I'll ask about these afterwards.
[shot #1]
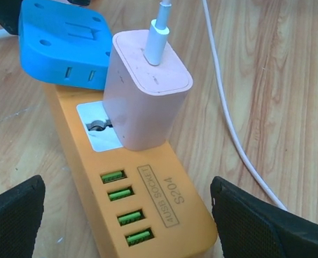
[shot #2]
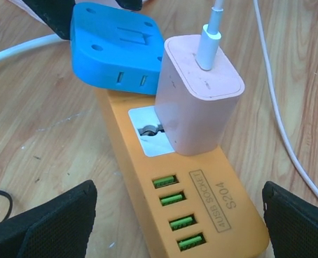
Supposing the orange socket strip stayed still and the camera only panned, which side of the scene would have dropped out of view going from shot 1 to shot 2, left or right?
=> right
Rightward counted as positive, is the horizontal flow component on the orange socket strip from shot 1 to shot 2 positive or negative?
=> positive
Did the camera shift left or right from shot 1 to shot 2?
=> left
